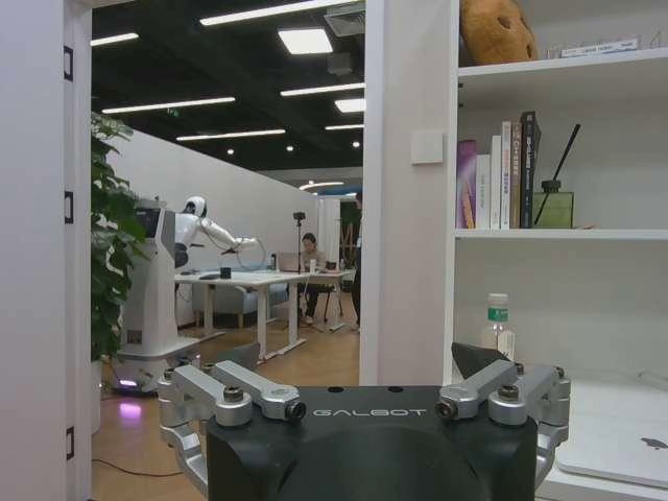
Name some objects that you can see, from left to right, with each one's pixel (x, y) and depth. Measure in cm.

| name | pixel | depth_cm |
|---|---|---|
| green potted plant | [117, 235] | 206.7 |
| white humanoid robot | [151, 344] | 267.8 |
| grey sofa | [239, 301] | 464.2 |
| white desk | [259, 281] | 335.7 |
| silver laptop | [286, 262] | 486.8 |
| white light switch | [427, 145] | 111.9 |
| book | [467, 157] | 91.9 |
| book | [482, 214] | 91.2 |
| book | [495, 192] | 89.8 |
| clear plastic bottle | [497, 335] | 85.6 |
| book | [506, 126] | 88.7 |
| book | [516, 154] | 88.4 |
| book | [531, 132] | 87.5 |
| silver laptop | [619, 424] | 69.4 |
| book | [633, 44] | 84.7 |

